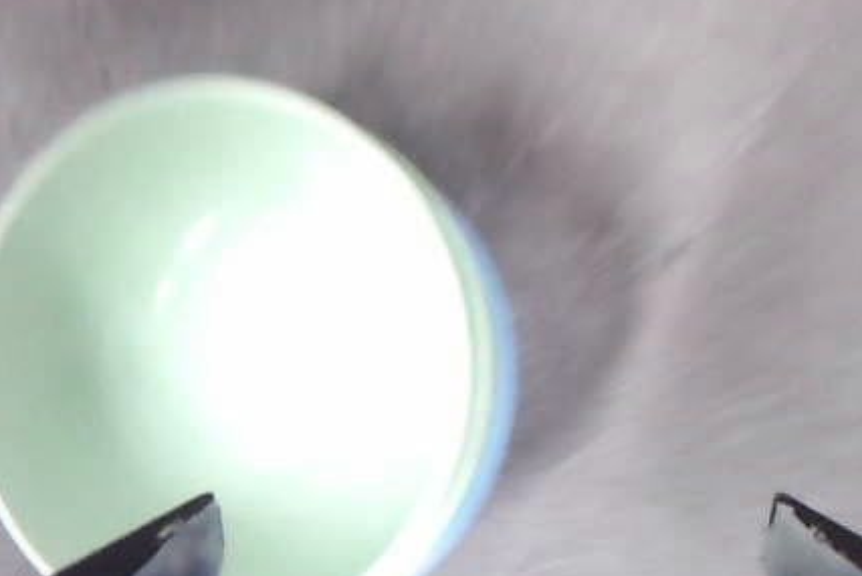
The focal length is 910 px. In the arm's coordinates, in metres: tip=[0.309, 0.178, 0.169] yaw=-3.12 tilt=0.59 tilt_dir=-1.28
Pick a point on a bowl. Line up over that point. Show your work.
Bowl: pixel (227, 300)
Spot straight below the gripper: (579, 523)
Gap right in the image ≈ -0.109 m
Gap up in the image ≈ 0.067 m
Image right, in the arm's axes = (cos(yaw), sin(yaw)) = (cos(-3.12), sin(-3.12)) = (-1.000, -0.022)
Image up, in the arm's axes = (-sin(yaw), cos(yaw)) = (0.022, -1.000)
Move = gap right × image right + gap up × image up = -0.109 × (-1.000, -0.022) + 0.067 × (0.022, -1.000) = (0.110, -0.065) m
Goal = tip + move = (0.309, 0.178) + (0.110, -0.065) = (0.419, 0.113) m
Length of the move = √(0.110² + (-0.065)²) = 0.128 m
Already lined up (within 0.02 m)? 0.128 ≥ 0.02, so no
